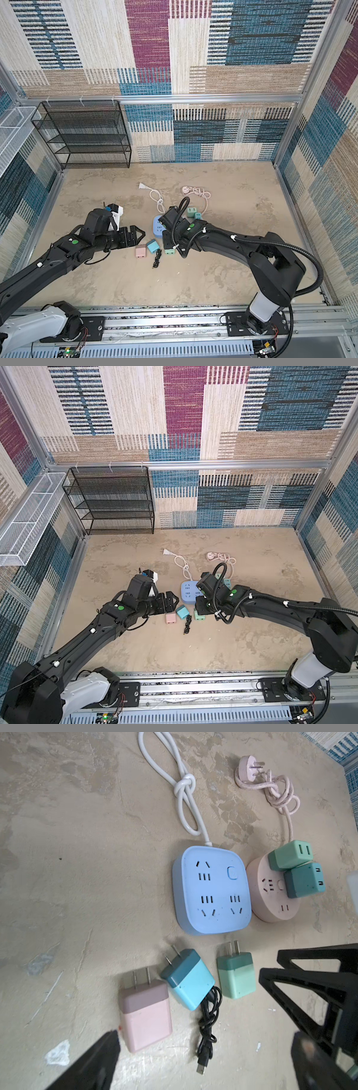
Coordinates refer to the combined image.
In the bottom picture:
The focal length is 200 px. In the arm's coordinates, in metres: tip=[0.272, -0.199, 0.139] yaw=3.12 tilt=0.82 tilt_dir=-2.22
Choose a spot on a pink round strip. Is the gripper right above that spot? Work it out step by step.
Pink round strip: pixel (274, 899)
Where the gripper would land: (136, 979)
Error right in the image ≈ 0.187 m
Error up in the image ≈ 0.091 m
Image right, in the arm's axes = (cos(yaw), sin(yaw)) = (cos(3.12), sin(3.12)) = (-1.000, 0.022)
Image up, in the arm's axes = (-sin(yaw), cos(yaw)) = (-0.022, -1.000)
Move = error right × image right + error up × image up = 0.187 × (-1.000, 0.022) + 0.091 × (-0.022, -1.000) = (-0.189, -0.087) m
New position = tip + move = (0.272, -0.199) + (-0.189, -0.087) = (0.083, -0.286) m
Length of the move = √((-0.189)² + (-0.087)²) = 0.208 m
Lined up (within 0.02 m)? 0.208 ≥ 0.02, so no
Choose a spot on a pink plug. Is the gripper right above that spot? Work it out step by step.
Pink plug: pixel (144, 1017)
Where the gripper would land: (136, 979)
Error right in the image ≈ 0.003 m
Error up in the image ≈ -0.026 m
Image right, in the arm's axes = (cos(yaw), sin(yaw)) = (cos(3.12), sin(3.12)) = (-1.000, 0.022)
Image up, in the arm's axes = (-sin(yaw), cos(yaw)) = (-0.022, -1.000)
Move = error right × image right + error up × image up = 0.003 × (-1.000, 0.022) + (-0.026) × (-0.022, -1.000) = (-0.002, 0.026) m
New position = tip + move = (0.272, -0.199) + (-0.002, 0.026) = (0.270, -0.173) m
Length of the move = √((-0.002)² + 0.026²) = 0.026 m
Lined up (within 0.02 m)? 0.026 ≥ 0.02, so no
